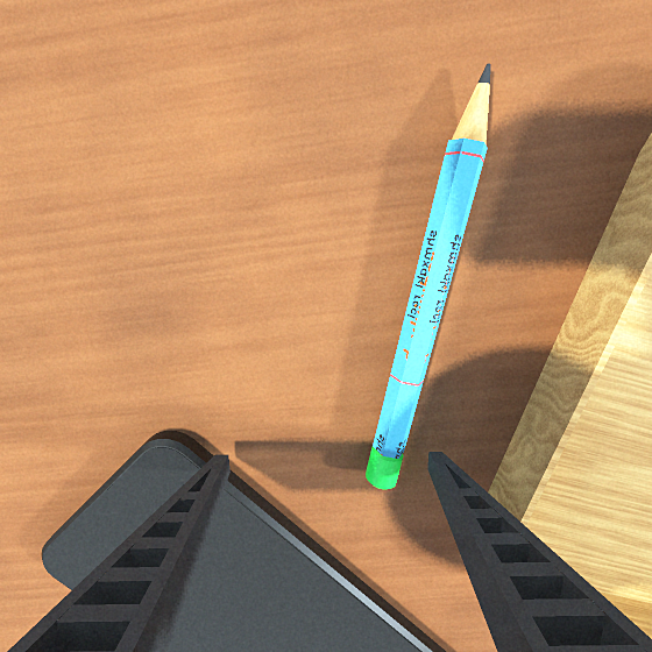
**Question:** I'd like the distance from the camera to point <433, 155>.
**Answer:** about 97 mm

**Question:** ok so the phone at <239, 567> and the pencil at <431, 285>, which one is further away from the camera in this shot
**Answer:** the phone

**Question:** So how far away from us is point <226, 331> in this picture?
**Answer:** about 111 mm

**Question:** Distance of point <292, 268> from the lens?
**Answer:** about 106 mm

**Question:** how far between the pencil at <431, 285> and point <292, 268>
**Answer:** about 40 mm

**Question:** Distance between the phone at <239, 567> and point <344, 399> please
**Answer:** about 70 mm

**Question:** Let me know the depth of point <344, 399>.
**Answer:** about 116 mm

